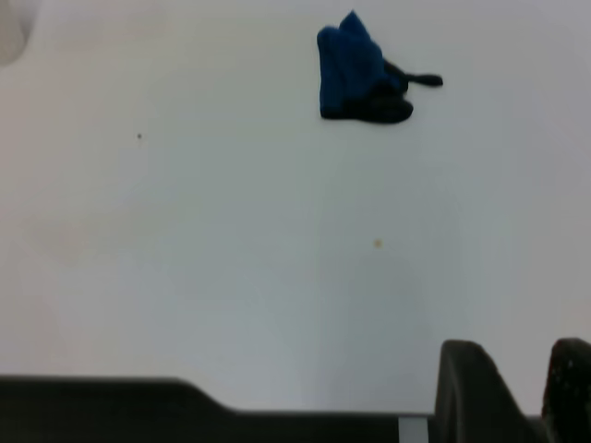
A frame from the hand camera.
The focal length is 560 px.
<question>Of the surface at 549,44 and the surface at 150,380, which lies nearer to the camera?</question>
<answer>the surface at 150,380</answer>
<question>For this image, determine the depth of the surface at 119,213. I need it in mm.</question>
<answer>536mm</answer>
<question>How far do you reckon the surface at 50,65 is from the surface at 119,213 (mm)?</question>
<answer>215mm</answer>
<question>What's the z-distance of the surface at 50,65 from the camera (mm)?</question>
<answer>627mm</answer>
<question>Estimate how far from the lens the surface at 159,199 is. I need it in mm.</question>
<answer>542mm</answer>
<question>I'd like the distance from the camera to the surface at 83,268. I need it in mm.</question>
<answer>510mm</answer>
